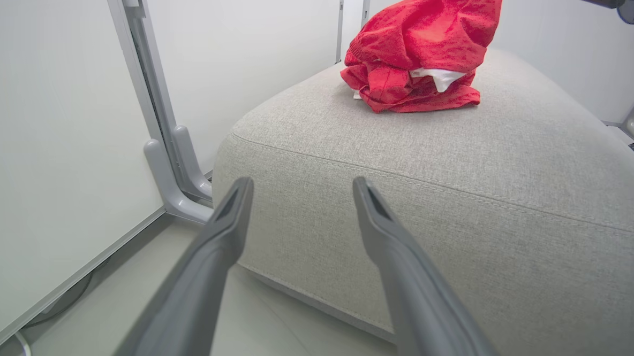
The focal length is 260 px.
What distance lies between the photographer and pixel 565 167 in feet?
0.81

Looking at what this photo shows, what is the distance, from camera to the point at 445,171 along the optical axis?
0.26 m

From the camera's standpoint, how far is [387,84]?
313 millimetres

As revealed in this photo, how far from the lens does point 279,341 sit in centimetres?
45.5

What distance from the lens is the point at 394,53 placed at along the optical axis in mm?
303

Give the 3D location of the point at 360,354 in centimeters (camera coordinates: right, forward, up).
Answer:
(7.2, 44.2, -29.2)

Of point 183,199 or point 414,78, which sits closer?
point 414,78

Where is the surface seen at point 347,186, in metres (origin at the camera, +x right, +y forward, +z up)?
(0.034, 0.286, -0.009)

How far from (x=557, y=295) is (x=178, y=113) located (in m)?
0.69

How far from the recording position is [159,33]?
1.630ft

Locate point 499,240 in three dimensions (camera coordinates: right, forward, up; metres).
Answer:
(0.164, 0.237, -0.056)

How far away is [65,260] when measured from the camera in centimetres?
43.7

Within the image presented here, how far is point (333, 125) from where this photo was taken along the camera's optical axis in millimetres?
330

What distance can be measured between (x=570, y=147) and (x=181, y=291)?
0.37 m

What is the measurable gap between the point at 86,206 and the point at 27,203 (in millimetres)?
88

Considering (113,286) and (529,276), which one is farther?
(113,286)

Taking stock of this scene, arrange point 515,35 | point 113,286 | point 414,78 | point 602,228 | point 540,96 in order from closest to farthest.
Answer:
1. point 602,228
2. point 414,78
3. point 540,96
4. point 113,286
5. point 515,35

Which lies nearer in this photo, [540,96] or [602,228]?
[602,228]

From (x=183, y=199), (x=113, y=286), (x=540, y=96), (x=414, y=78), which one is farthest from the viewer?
(x=183, y=199)

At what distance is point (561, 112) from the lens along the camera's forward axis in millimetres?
339

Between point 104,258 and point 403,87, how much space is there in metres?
0.62

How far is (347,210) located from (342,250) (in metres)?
0.05

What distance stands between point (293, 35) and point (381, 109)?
2.593ft
